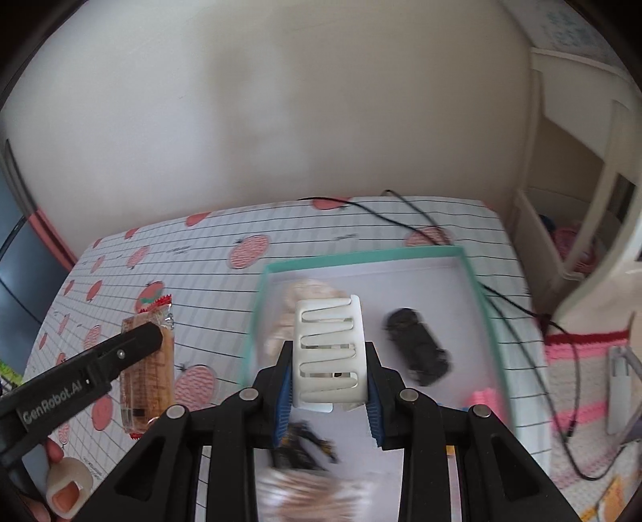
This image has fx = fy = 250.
Query: Is the spot at (143, 204) further away from the camera than the spot at (277, 116)?
Result: yes
Query: What distance separates the spot at (216, 413) from the camera? No need to be exact.
Result: 6 centimetres
Query: From this vantage point, how far off is the spot at (277, 229)? No need to be exact.
Result: 38 centimetres
Query: How far back from the lens is the spot at (258, 253)? No need to be exact.
Result: 35 centimetres
Query: So is the spot at (393, 278) further from the camera than 21 centimetres, would you say?
Result: yes
